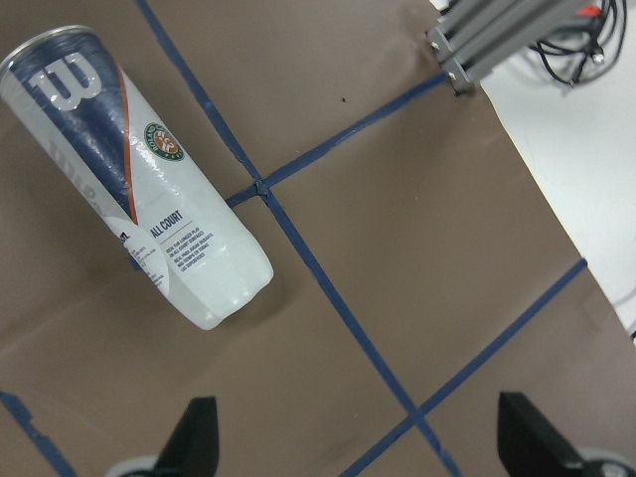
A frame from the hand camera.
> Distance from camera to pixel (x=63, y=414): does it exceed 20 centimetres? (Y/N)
Y
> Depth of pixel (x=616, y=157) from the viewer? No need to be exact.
54 centimetres
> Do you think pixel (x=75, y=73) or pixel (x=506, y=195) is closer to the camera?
pixel (x=75, y=73)
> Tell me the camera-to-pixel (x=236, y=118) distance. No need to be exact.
39 centimetres
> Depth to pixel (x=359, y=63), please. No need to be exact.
42 centimetres
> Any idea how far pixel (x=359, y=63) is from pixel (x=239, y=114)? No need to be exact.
12 centimetres
